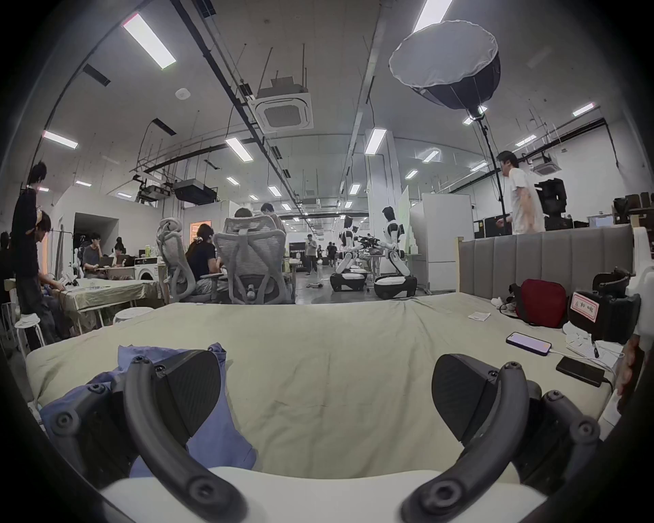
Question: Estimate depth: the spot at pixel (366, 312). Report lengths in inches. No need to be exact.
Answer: 35 inches

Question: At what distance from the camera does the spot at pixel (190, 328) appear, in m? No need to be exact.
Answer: 0.65 meters

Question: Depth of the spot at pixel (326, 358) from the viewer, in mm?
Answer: 488 millimeters

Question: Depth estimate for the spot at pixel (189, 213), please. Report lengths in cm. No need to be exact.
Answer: 601 centimeters

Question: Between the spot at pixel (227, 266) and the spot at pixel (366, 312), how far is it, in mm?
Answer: 996 millimeters

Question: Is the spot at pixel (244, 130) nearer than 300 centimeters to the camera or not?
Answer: no

